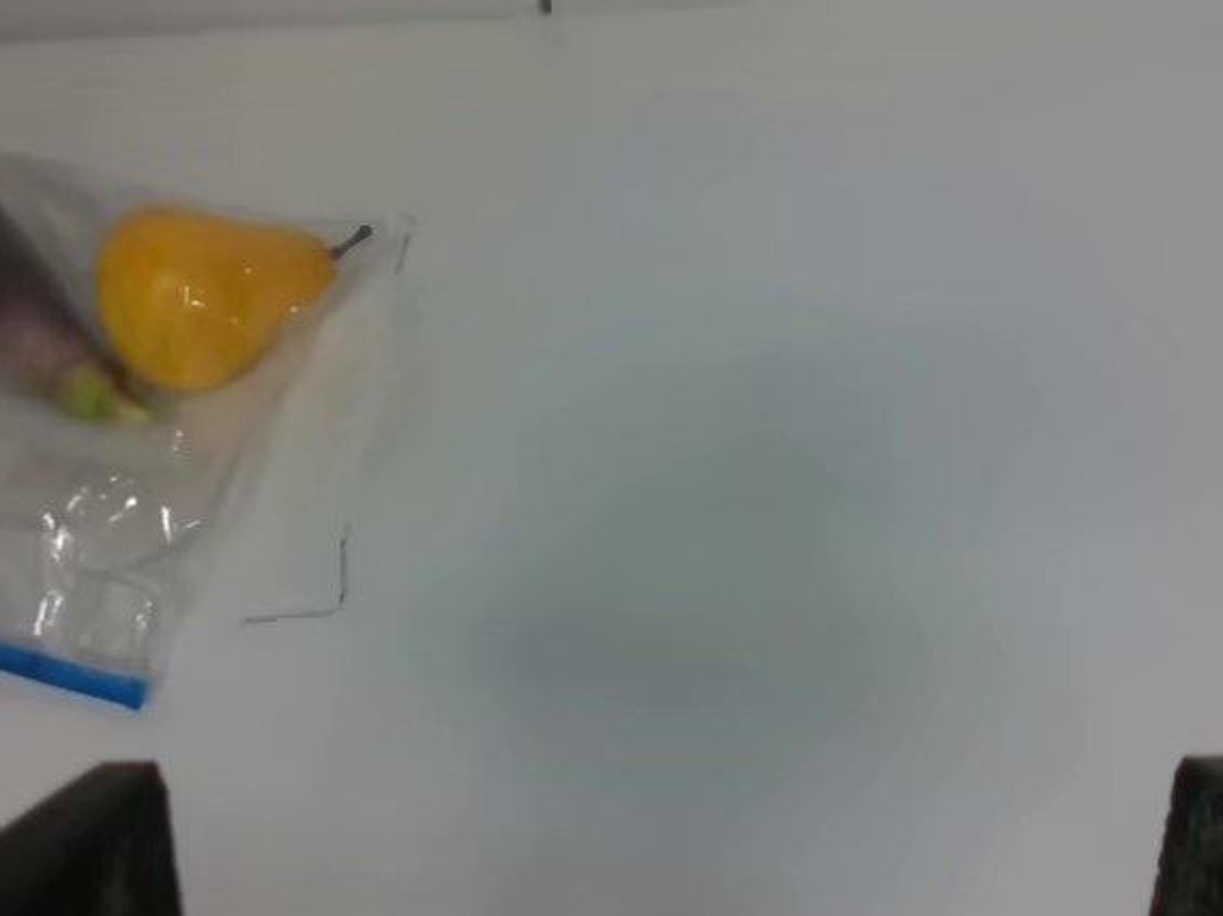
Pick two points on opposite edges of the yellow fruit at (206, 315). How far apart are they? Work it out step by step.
Real size: about 6.9 cm
Opposite edges: (191, 391), (225, 219)
Size in the image = sqrt((225 - 191)^2 + (391 - 219)^2) = 175 px
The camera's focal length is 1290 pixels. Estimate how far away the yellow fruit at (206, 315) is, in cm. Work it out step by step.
Depth = focal length * real size / size in the image = 1290 * 6.9 / 175 = 50.9 cm
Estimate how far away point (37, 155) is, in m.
0.66
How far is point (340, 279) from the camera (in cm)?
57.8
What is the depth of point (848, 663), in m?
0.42
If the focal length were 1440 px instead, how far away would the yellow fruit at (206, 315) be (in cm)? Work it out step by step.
Depth = focal length * real size / size in the image = 1440 * 6.9 / 175 = 56.8 cm
